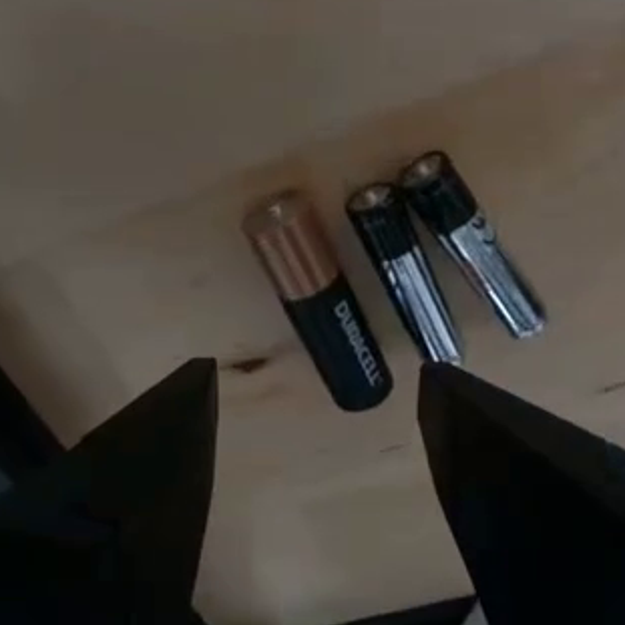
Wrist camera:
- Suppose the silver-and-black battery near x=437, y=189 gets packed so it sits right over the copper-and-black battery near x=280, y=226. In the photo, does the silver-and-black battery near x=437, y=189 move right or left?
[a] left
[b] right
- a
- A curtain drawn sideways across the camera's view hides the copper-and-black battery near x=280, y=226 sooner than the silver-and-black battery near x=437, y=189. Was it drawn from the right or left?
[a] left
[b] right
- a
